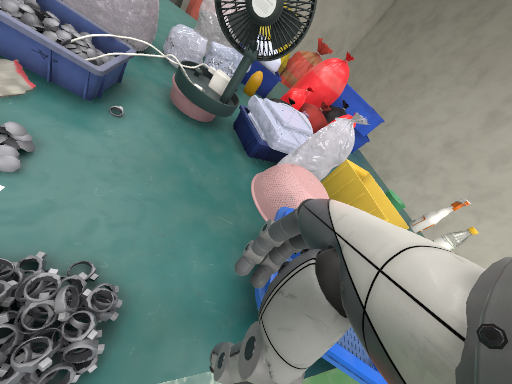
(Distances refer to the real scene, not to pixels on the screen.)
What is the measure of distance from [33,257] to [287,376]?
0.250 m

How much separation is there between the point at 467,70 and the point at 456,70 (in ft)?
0.311

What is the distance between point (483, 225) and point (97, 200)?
8.543ft

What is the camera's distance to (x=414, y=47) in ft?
8.704

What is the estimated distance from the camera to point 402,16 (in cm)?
288.6

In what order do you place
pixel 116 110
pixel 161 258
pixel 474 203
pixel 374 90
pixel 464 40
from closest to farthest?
pixel 161 258 → pixel 116 110 → pixel 474 203 → pixel 464 40 → pixel 374 90

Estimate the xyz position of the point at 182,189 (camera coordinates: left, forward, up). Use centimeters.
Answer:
(12.8, 37.9, 0.4)

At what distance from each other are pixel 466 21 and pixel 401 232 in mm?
3566

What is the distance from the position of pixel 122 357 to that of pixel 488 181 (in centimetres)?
267.8

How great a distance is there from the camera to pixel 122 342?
0.213 metres

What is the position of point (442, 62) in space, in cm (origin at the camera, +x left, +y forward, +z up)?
(-201.9, 236.5, 140.2)

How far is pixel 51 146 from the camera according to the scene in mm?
289

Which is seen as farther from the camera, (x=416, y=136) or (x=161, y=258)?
(x=416, y=136)

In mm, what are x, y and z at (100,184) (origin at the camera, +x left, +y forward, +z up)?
(212, 297, 10)

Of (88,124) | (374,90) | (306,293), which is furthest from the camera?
(374,90)

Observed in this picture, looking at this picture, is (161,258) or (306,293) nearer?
(306,293)

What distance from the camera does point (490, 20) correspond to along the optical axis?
6.958 ft

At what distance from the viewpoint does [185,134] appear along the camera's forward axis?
482mm

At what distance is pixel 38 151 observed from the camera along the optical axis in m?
0.275

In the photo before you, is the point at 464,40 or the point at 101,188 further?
the point at 464,40

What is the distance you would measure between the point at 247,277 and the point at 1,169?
32.7 cm

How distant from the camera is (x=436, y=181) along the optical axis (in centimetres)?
214.2

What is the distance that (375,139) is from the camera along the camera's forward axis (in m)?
2.756
